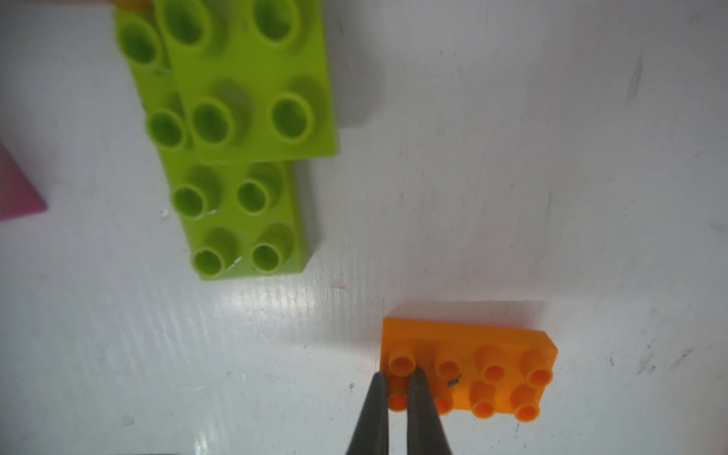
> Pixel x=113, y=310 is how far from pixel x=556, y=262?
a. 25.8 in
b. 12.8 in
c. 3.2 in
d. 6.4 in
d
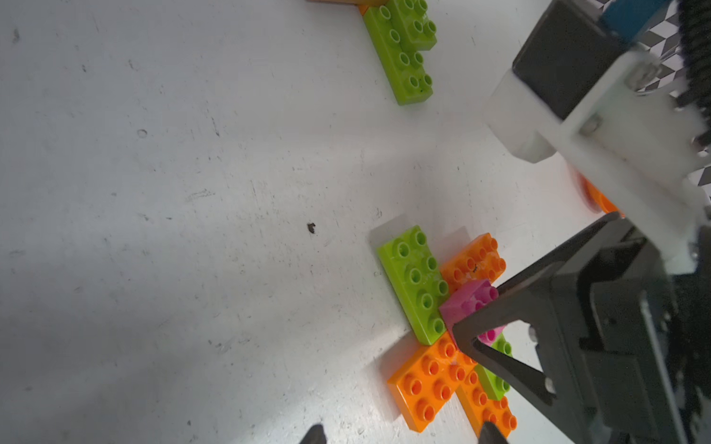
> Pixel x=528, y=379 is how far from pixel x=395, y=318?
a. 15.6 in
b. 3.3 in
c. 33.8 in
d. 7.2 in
b
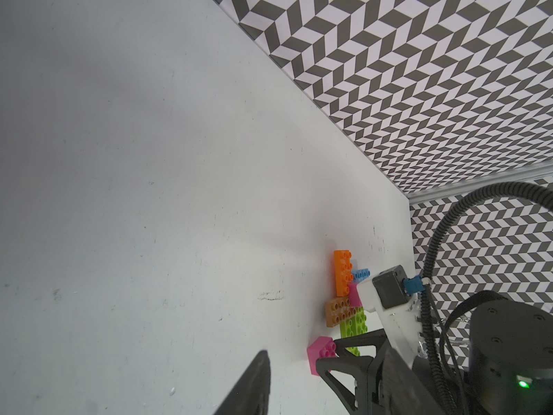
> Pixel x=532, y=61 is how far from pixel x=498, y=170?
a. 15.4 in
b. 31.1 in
a
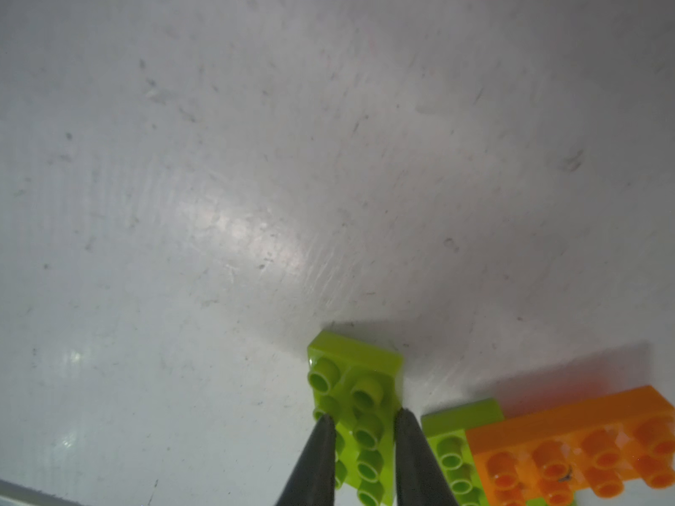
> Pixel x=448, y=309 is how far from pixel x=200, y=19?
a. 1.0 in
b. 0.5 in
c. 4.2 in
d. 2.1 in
c
